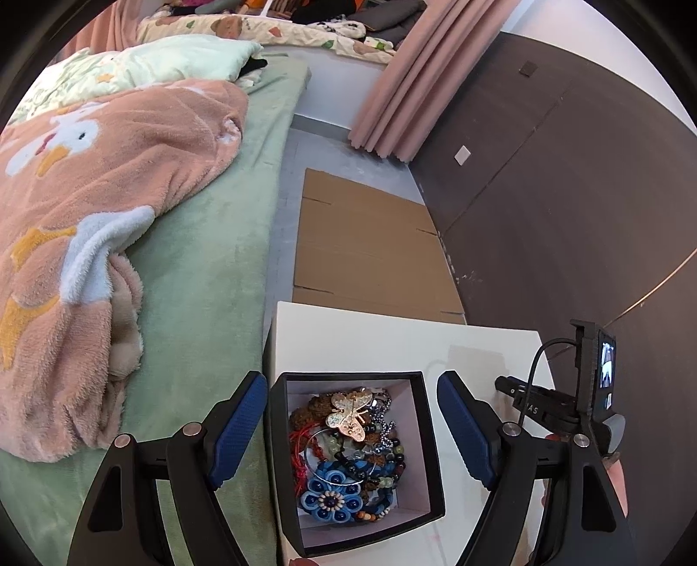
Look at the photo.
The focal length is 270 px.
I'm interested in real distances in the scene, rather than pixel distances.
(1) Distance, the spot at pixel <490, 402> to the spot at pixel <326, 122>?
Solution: 1600 mm
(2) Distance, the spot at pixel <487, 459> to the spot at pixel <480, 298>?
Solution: 1015 mm
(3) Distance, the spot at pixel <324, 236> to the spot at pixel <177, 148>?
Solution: 717 mm
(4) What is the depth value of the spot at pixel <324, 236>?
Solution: 946 mm
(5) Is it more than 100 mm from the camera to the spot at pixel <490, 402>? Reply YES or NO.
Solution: YES
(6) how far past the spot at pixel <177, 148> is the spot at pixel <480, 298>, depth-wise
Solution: 721 mm
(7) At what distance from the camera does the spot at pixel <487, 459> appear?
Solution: 62 mm
